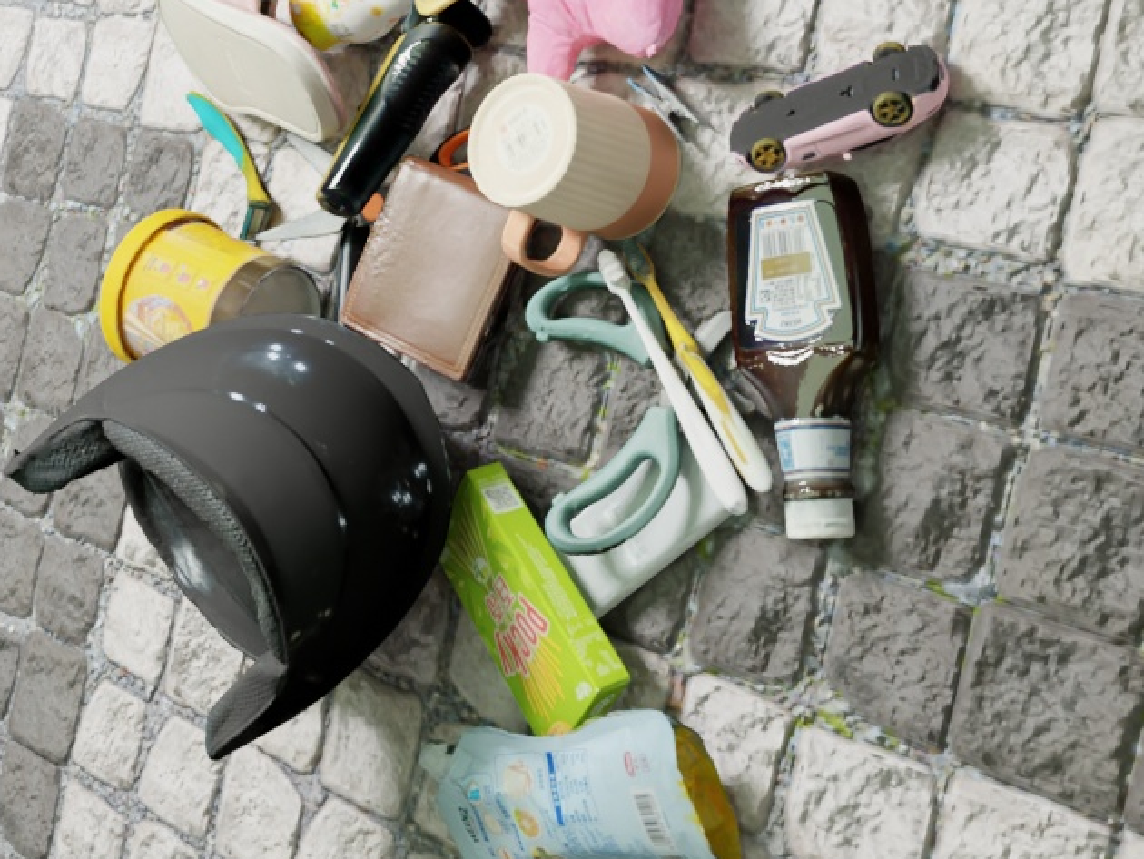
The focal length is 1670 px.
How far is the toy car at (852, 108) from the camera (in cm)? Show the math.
Edges: (731, 151), (946, 64)
Physical size parallel to the image plane ~ 12.5 cm
Size in the image = sqrt((946 - 731)**2 + (151 - 64)**2) = 232 px
Distance from the camera = focal length * physical size / size in the image = 1670 * 12.5 / 232 = 90.0 cm
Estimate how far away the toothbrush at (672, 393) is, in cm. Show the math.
Edges: (602, 250), (739, 513)
Physical size parallel to the image plane ~ 16.7 cm
Size in the image = sqrt((739 - 602)**2 + (513 - 250)**2) = 297 px
Distance from the camera = focal length * physical size / size in the image = 1670 * 16.7 / 297 = 93.9 cm
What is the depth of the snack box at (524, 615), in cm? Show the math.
Edges: (467, 471), (602, 714)
Physical size parallel to the image plane ~ 16.5 cm
Size in the image = sqrt((602 - 467)**2 + (714 - 471)**2) = 278 px
Distance from the camera = focal length * physical size / size in the image = 1670 * 16.5 / 278 = 99.1 cm
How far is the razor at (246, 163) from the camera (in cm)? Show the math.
Edges: (196, 92), (254, 240)
Physical size parallel to the image plane ~ 11.8 cm
Size in the image = sqrt((254 - 196)**2 + (240 - 92)**2) = 159 px
Distance from the camera = focal length * physical size / size in the image = 1670 * 11.8 / 159 = 123.9 cm
